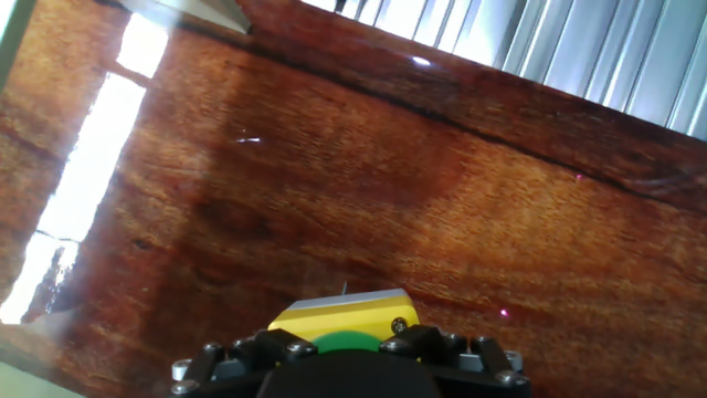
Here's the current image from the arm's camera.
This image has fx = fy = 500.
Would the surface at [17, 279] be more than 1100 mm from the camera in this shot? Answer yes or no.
no
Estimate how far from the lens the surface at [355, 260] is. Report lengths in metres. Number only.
0.464
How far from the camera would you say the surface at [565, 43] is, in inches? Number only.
18.2
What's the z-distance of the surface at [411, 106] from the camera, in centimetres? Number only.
46.6
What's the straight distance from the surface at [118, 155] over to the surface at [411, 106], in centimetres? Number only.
28.3
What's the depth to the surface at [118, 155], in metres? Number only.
0.480
